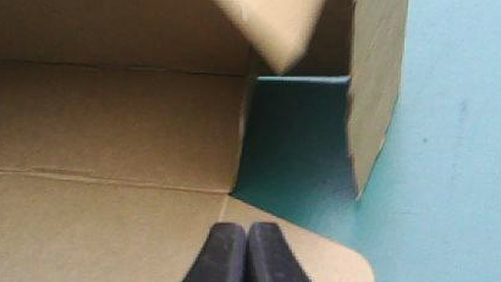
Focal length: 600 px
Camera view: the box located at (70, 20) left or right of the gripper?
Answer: Going by the photo, left.
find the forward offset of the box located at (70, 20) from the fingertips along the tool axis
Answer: About 0.309 metres.
